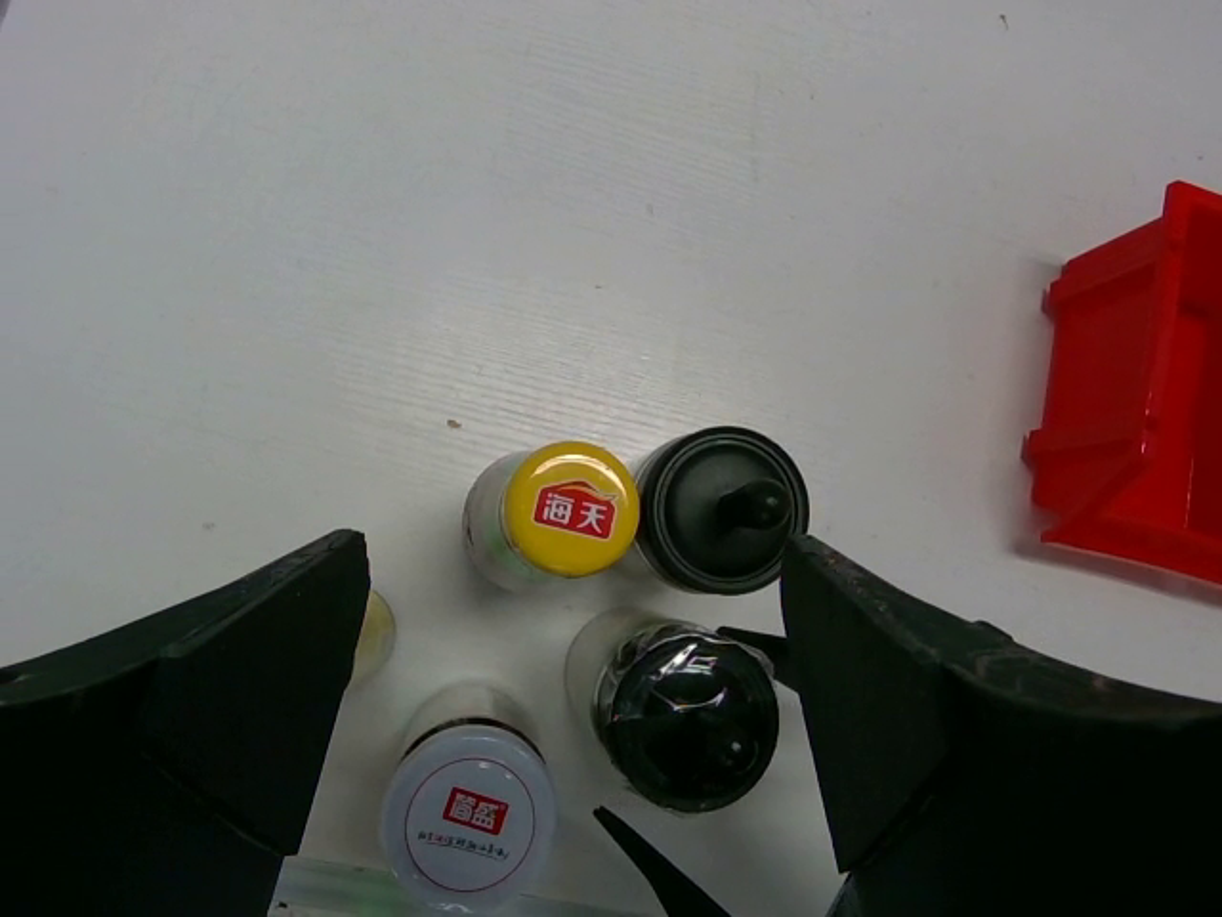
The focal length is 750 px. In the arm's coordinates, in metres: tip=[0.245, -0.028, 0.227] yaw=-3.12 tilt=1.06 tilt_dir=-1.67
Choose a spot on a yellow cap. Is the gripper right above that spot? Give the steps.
Yellow cap: at (569, 497)
Spot straight below the gripper: (549, 555)
Error right in the image ≈ 0.005 m
Error up in the image ≈ 0.014 m
Image right, in the arm's axes = (cos(yaw), sin(yaw)) = (cos(-3.12), sin(-3.12)) = (-1.000, -0.022)
Image up, in the arm's axes = (-sin(yaw), cos(yaw)) = (0.022, -1.000)
Move = error right · image right + error up · image up = 0.005 · (-1.000, -0.022) + 0.014 · (0.022, -1.000) = (-0.005, -0.014) m
Goal = tip + move = (0.245, -0.028) + (-0.005, -0.014) = (0.240, -0.042) m
Length of the move = √((-0.005)² + (-0.014)²) = 0.015 m
Lined up (within 0.02 m)? 0.015 < 0.02, so yes
